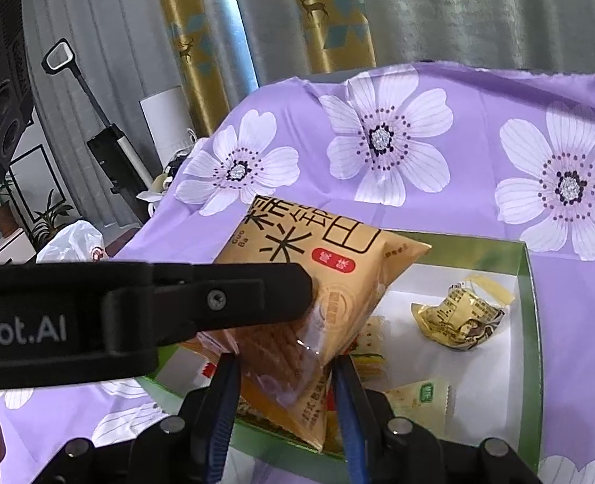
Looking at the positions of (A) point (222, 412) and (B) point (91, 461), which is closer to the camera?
(B) point (91, 461)

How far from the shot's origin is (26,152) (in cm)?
163.0

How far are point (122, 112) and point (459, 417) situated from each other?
5.500 feet

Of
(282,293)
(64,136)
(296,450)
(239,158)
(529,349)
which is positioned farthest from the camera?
(64,136)

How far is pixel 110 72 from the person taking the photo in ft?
4.00

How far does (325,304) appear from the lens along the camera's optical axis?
0.10 meters

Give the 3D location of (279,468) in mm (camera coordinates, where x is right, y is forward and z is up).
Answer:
(-11, 181, -150)

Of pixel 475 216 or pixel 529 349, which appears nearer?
pixel 529 349

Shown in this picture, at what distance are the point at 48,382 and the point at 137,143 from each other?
1623 millimetres

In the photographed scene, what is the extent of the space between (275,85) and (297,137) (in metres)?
0.15

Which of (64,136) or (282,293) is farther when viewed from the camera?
(64,136)

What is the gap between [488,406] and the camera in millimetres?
181

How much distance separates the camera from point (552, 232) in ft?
1.06

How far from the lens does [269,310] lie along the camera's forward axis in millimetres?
92

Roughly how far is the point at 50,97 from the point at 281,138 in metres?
1.94

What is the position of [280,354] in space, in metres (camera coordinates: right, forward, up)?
(-0.005, 0.098, -0.035)

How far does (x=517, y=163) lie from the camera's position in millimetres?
370

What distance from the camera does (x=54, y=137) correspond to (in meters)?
1.71

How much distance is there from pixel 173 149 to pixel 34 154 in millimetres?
1552

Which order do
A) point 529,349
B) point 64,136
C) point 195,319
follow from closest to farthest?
point 195,319
point 529,349
point 64,136

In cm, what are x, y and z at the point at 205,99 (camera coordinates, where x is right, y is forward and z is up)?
(-33.7, 110.8, 53.9)

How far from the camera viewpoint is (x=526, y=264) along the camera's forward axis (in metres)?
0.20

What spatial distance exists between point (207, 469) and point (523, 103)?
51.2 centimetres
